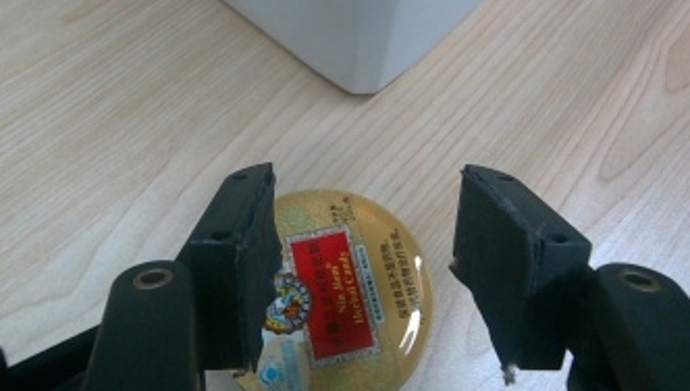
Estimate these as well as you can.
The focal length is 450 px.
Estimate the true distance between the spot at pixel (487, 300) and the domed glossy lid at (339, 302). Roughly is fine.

6 centimeters

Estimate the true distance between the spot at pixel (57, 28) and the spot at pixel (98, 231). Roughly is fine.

11 centimeters

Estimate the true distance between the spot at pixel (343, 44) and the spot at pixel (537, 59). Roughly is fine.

10 centimeters

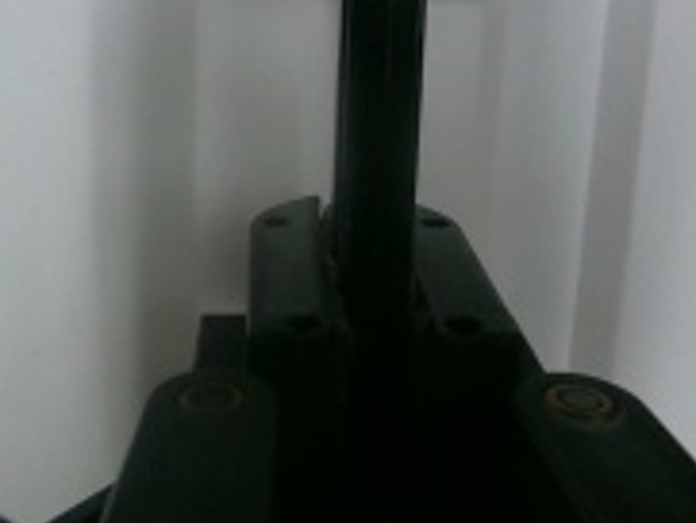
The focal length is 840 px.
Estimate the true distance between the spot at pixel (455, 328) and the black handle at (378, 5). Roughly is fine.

3 centimeters

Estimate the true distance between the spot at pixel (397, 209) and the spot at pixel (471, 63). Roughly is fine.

12 centimeters

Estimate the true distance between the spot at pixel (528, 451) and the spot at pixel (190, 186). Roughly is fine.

12 centimeters

